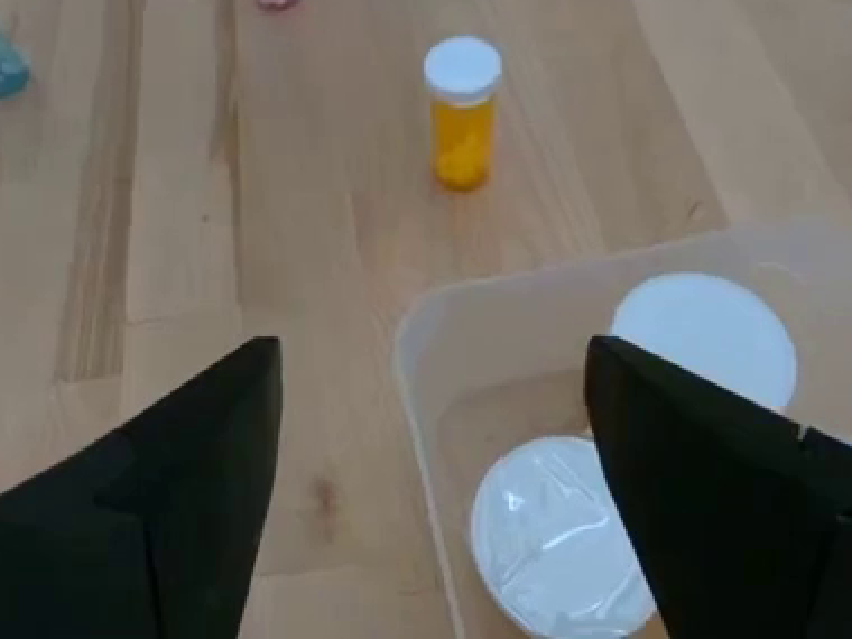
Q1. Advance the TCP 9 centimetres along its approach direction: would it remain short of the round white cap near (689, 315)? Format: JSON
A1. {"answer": false}

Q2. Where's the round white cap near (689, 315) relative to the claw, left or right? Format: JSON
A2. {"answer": "right"}

